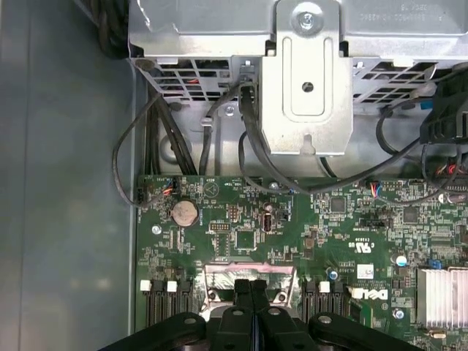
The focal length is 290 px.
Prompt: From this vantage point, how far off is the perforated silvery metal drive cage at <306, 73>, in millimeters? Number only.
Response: 154

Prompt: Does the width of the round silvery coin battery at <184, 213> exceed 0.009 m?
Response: Yes

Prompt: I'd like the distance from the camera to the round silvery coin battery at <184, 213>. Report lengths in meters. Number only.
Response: 0.229

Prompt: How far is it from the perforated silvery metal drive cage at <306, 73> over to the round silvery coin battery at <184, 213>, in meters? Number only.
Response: 0.136

